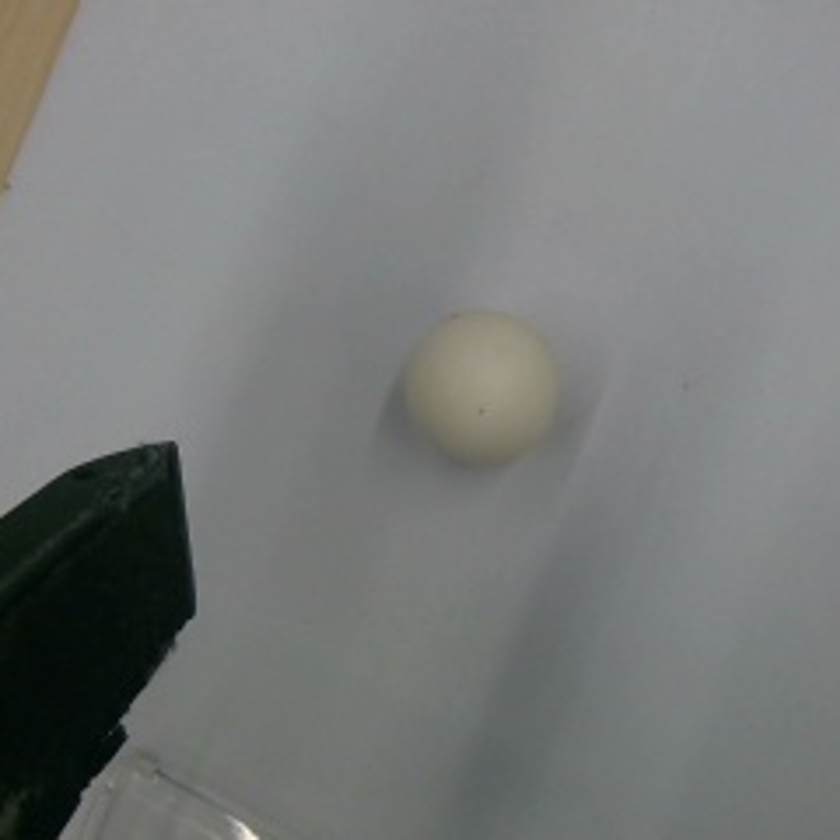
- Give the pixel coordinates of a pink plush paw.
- I can't spot any pink plush paw.
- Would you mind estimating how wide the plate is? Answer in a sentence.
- I can't tell, because I don't see any plate.
